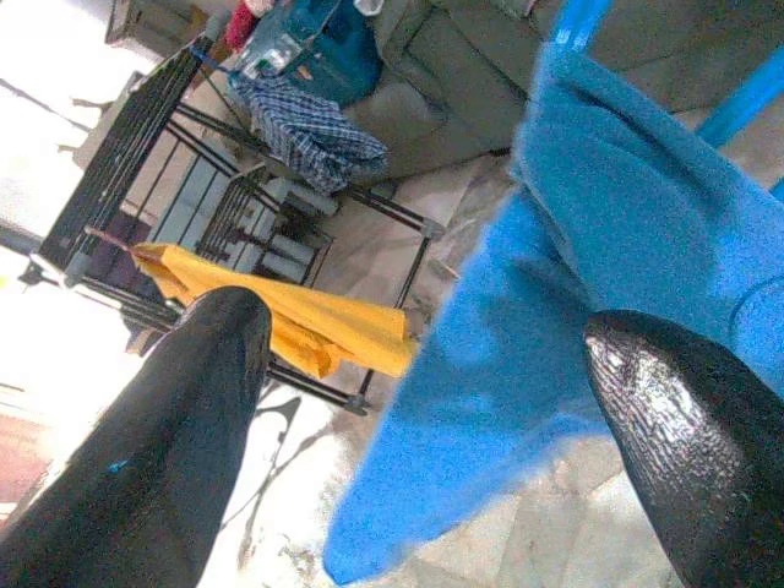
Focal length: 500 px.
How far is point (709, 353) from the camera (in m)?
0.07
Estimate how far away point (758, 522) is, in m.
0.06
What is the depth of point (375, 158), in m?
0.95
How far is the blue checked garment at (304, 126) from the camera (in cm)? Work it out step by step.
True span ≈ 13.8 cm
Edges: (278, 157), (327, 101)
Span in pixels = √((327 - 278)² + (157 - 101)²) = 74 px
Distance from the camera = focal length × true span / span in pixels = 500 × 13.8 / 74 = 93.2 cm
